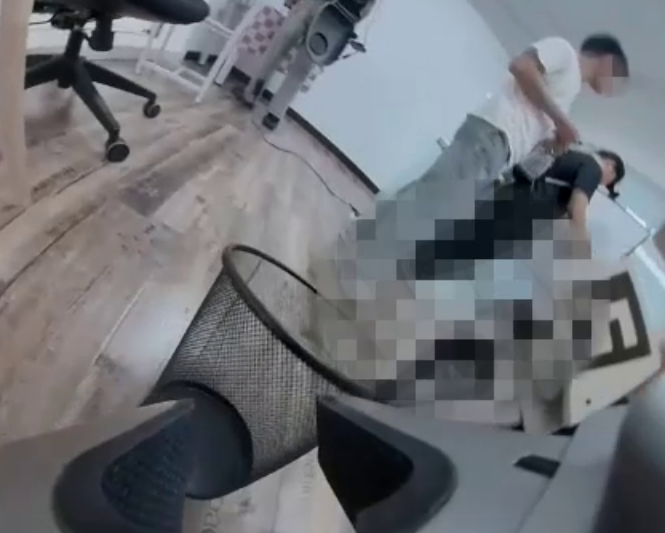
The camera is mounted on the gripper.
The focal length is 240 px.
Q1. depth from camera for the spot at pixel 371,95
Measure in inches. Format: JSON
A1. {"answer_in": 99.1}

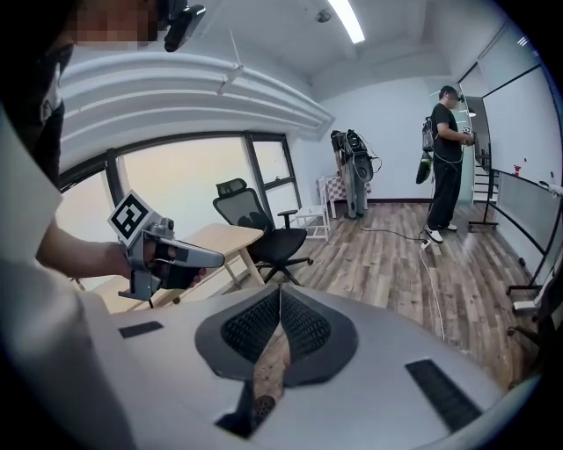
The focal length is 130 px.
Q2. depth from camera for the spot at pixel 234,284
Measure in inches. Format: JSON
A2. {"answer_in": 54.6}

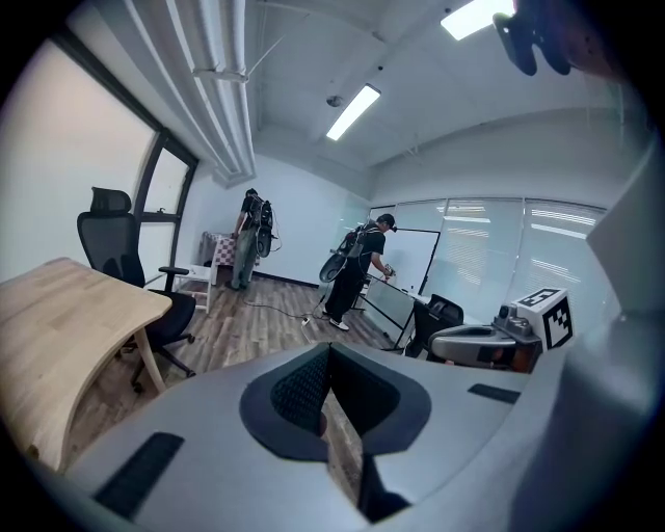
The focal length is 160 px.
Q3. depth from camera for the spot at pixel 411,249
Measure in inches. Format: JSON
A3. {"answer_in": 79.5}

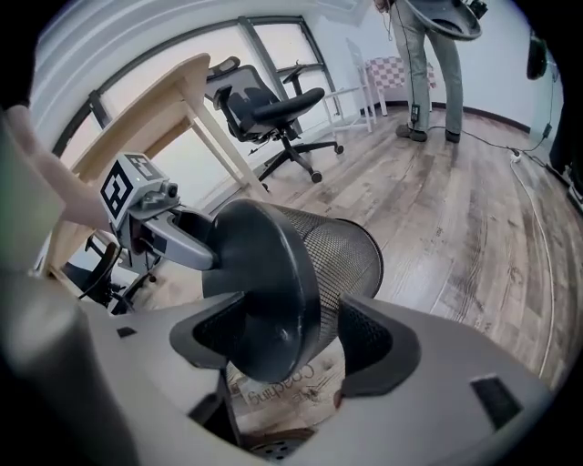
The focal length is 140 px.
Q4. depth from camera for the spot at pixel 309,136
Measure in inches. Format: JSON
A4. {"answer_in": 53.0}

